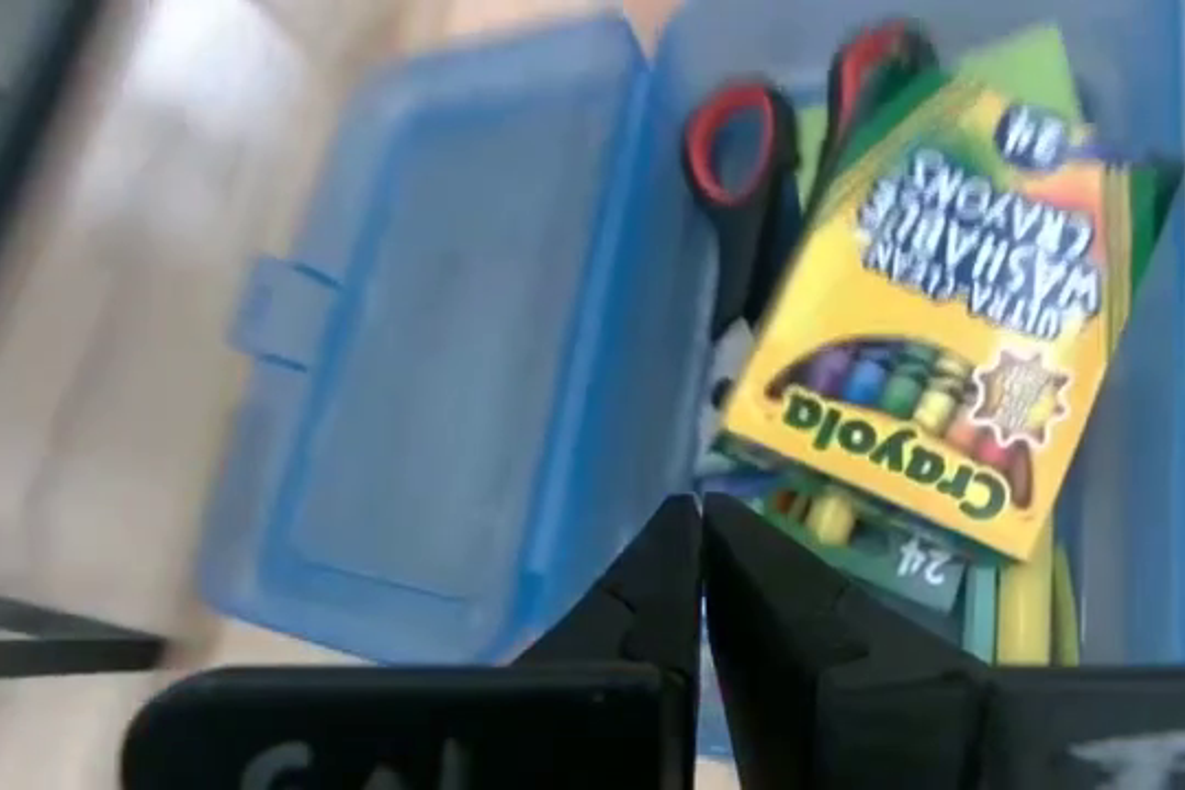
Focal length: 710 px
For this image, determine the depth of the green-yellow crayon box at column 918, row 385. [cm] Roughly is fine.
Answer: 15 centimeters
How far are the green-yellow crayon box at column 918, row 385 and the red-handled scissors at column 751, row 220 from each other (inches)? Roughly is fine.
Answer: 3 inches
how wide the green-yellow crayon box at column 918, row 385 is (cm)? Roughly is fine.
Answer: 7 centimeters
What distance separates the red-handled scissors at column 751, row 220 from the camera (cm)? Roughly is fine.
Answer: 21 centimeters
